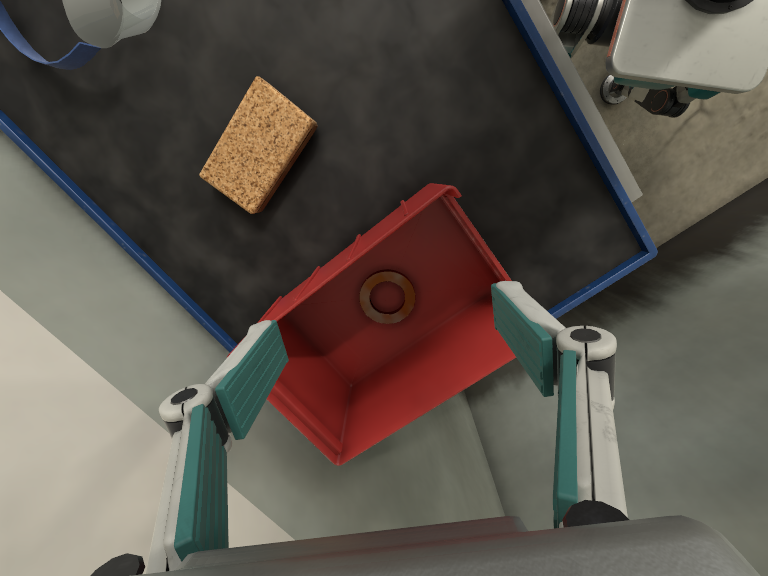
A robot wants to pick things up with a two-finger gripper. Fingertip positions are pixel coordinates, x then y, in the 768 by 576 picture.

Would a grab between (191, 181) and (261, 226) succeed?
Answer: No

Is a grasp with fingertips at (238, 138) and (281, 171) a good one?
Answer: No

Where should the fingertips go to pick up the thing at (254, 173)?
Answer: [[226, 122], [298, 177]]

